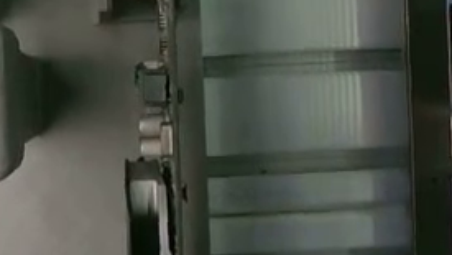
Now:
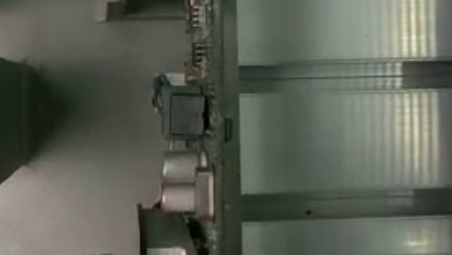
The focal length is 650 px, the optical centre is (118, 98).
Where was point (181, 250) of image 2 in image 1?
[153, 182]
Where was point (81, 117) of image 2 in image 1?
[81, 98]
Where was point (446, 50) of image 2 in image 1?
[365, 40]
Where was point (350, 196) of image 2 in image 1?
[293, 156]
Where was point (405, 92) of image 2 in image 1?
[334, 75]
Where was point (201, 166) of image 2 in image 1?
[164, 122]
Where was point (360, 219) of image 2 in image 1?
[301, 174]
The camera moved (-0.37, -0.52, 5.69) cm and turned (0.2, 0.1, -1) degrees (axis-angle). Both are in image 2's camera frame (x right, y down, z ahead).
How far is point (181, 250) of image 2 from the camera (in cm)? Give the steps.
Same point in image 1: (153, 182)
Lens distortion: small
With the camera's turn undone = (153, 182) rotated by (-0.2, -0.1, 1) degrees = (150, 185)
Shift in y = 185 − 250 = -65 px
Pixels from centre = 185 − 98 = 87 px
Depth = (focal length × move down − pixels from centre × move ahead) ÷ shift = (650 × (-0.52) − 87 × 5.69) ÷ (-65) = (-338 − 495.03) ÷ (-65) = -833.03 ÷ (-65) = 12.8 cm
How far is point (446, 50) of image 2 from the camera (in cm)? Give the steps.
Same point in image 1: (365, 40)
Lens distortion: small
With the camera's turn undone = (365, 40) rotated by (-0.2, -0.1, 1) degrees = (365, 47)
Shift in x = 365 − 446 = -81 px
Pixels from centre = 365 − 118 = 247 px
Depth = (focal length × move right − pixels from centre × move ahead) ÷ shift = (650 × (-0.37) − 247 × 5.69) ÷ (-81) = (-240.5 − 1405.43) ÷ (-81) = -1645.93 ÷ (-81) = 20.3 cm
